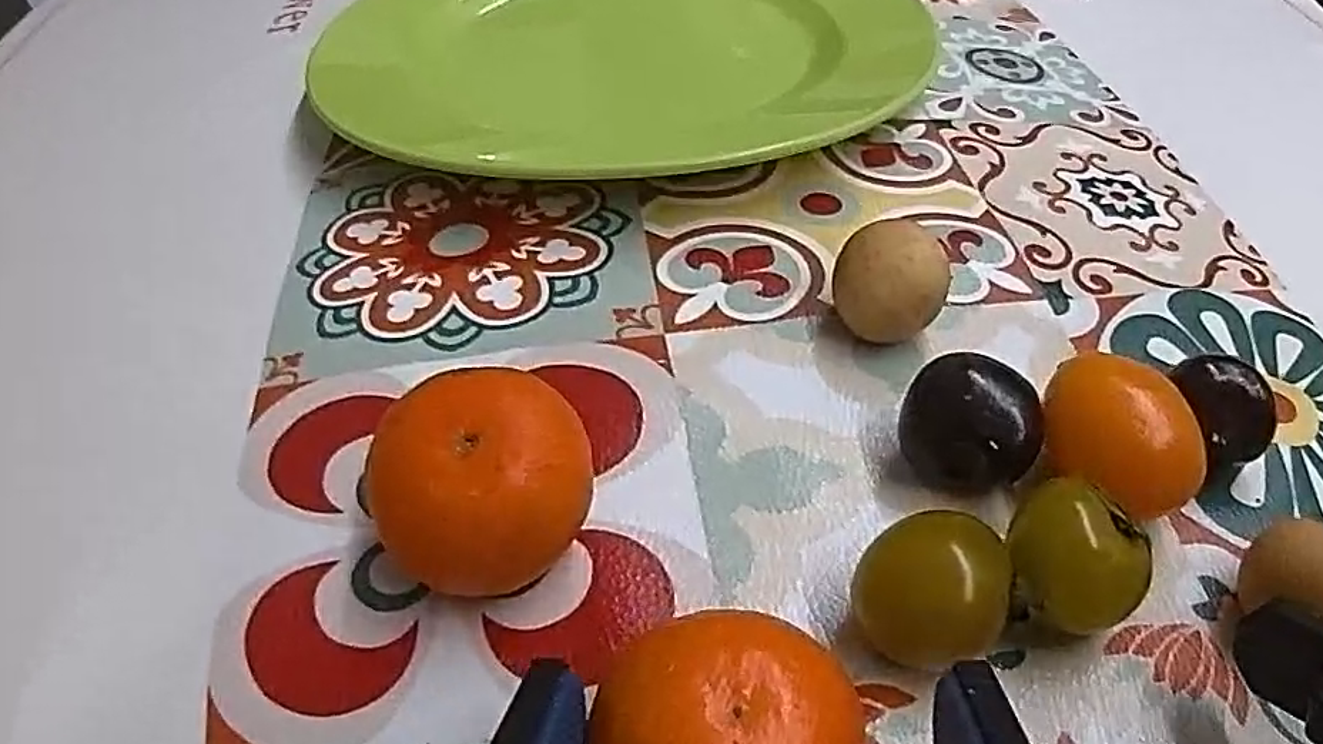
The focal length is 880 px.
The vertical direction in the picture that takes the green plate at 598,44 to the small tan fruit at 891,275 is down.
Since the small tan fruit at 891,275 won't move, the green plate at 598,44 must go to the right in the image to meet it.
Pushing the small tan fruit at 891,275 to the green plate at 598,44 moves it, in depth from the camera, farther
